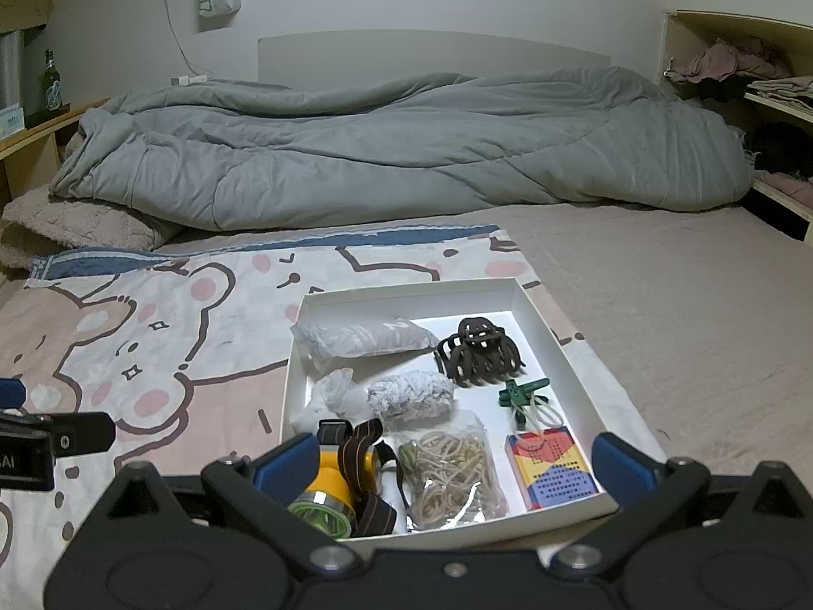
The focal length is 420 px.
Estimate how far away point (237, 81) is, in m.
0.941
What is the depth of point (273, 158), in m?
0.769
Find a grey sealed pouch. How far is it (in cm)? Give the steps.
Pixel: (360, 338)
Edges: (299, 345), (436, 346)
Apparent size = √((436 − 299)² + (346 − 345)²) = 137 px
Actual size ≈ 15.3 cm
Depth = focal length × actual size / apparent size = 420 × 15.3 / 137 = 46.9 cm
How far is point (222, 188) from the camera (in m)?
0.710
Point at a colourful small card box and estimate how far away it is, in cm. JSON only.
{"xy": [550, 469], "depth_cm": 33.6}
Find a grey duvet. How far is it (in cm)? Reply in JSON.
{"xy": [394, 148], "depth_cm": 80.3}
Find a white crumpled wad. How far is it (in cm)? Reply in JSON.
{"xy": [334, 395], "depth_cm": 37.6}
